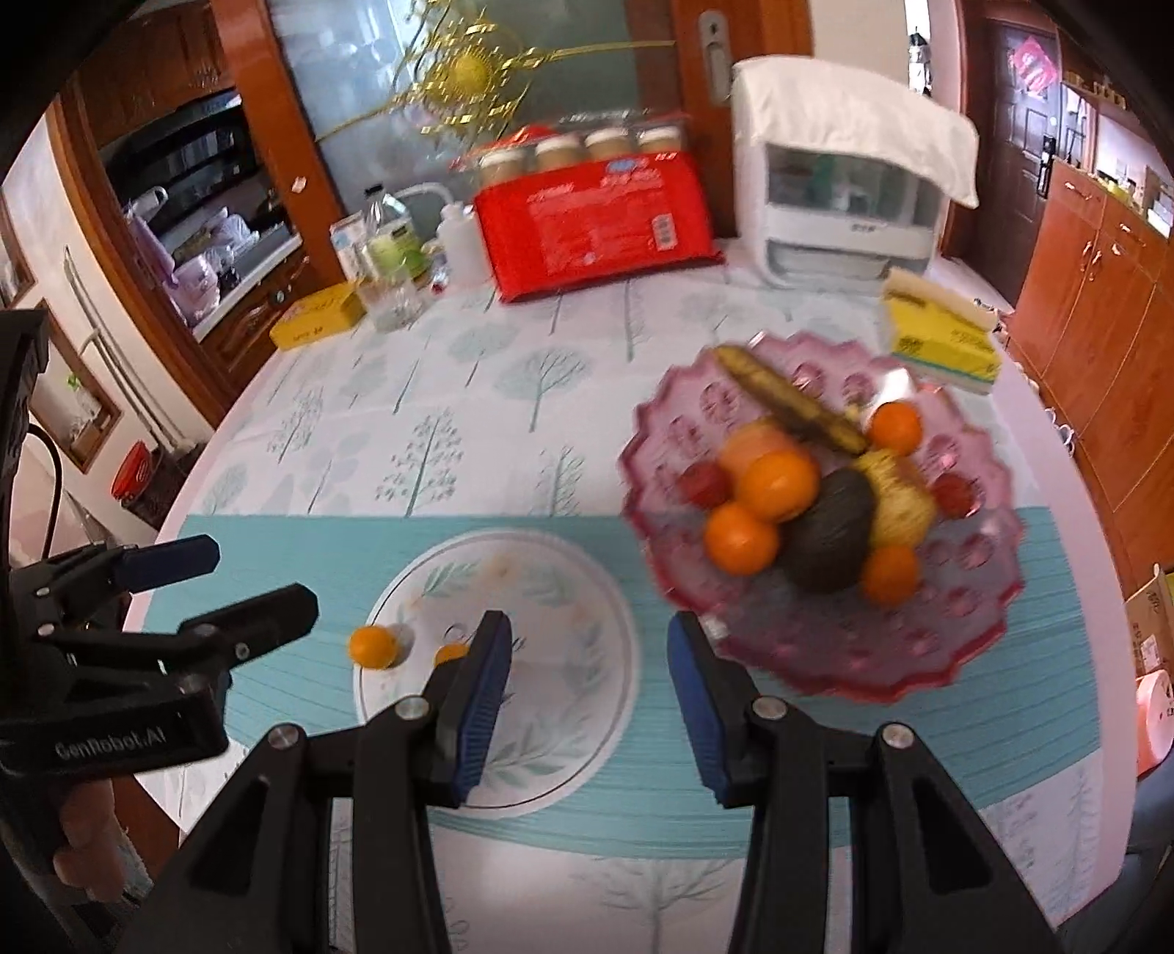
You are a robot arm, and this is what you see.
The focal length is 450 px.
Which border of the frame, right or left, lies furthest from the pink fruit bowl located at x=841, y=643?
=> left
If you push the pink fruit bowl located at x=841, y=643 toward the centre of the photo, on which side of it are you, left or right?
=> right
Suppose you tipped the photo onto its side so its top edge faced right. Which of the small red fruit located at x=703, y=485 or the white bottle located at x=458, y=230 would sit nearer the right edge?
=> the white bottle
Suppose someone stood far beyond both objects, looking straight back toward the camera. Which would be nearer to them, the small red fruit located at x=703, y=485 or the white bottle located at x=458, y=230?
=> the white bottle
